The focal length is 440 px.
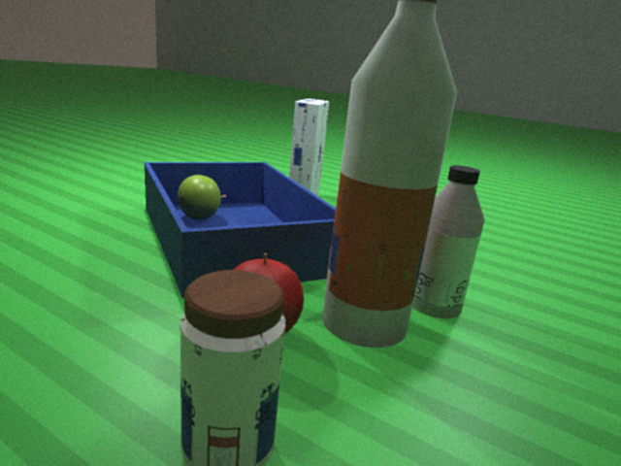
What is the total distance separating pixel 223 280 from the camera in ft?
0.856

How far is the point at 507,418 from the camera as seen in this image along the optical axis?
345 millimetres

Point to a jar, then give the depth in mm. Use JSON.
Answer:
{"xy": [230, 368], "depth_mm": 234}

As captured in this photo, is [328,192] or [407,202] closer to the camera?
[407,202]

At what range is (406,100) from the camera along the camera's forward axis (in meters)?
0.336

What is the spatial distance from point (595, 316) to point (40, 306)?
603 mm

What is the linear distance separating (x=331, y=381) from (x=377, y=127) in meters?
0.210

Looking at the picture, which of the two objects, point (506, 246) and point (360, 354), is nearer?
point (360, 354)

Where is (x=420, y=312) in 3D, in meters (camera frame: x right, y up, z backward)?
(0.121, -0.087, -0.486)

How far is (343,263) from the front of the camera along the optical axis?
0.401 metres

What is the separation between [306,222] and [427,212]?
0.158 m

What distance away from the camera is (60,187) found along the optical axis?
766 mm

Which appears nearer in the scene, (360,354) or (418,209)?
(418,209)

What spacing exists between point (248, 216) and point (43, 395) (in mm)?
428

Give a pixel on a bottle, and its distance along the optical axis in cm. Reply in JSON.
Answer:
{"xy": [389, 179], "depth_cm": 35.9}

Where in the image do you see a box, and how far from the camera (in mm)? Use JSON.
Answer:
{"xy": [309, 143], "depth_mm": 742}

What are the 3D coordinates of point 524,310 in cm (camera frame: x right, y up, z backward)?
(25.0, -9.0, -51.6)

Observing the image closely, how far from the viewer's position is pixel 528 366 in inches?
16.25

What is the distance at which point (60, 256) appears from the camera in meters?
0.525

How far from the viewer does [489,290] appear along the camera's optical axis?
0.555 m
